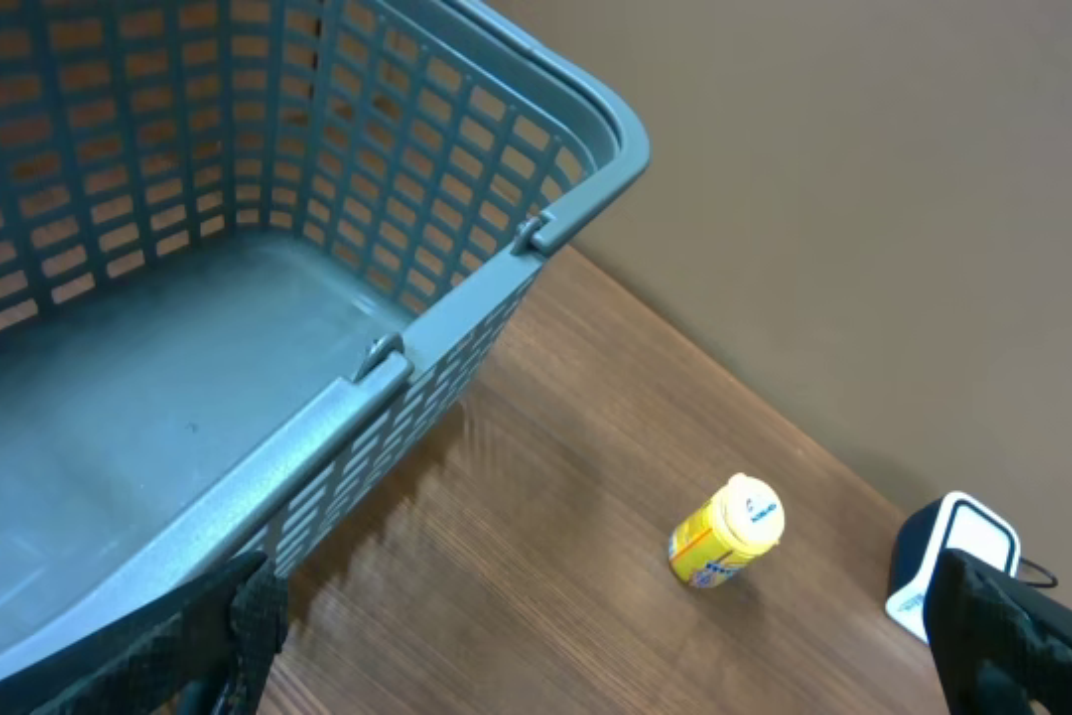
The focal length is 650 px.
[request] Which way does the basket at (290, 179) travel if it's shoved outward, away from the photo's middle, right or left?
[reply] left
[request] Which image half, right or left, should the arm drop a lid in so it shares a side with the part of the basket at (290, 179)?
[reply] left
